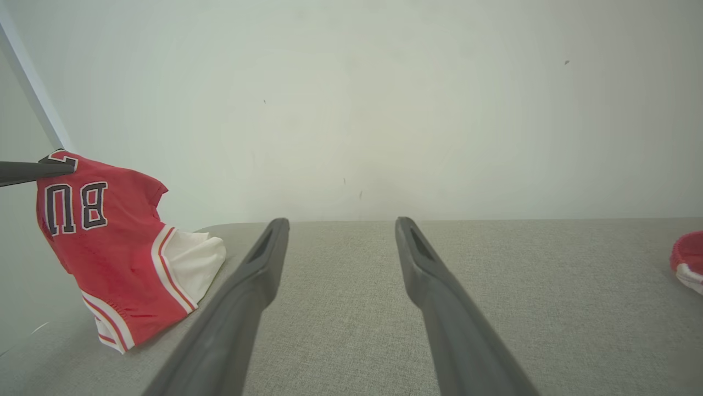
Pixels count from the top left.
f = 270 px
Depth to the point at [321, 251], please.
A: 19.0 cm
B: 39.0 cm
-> B
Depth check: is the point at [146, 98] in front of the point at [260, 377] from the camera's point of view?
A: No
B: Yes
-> A
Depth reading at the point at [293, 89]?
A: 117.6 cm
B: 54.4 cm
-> B
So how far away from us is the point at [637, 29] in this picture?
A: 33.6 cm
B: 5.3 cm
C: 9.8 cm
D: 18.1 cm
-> A
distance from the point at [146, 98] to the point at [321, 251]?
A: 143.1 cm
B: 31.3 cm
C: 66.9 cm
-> C
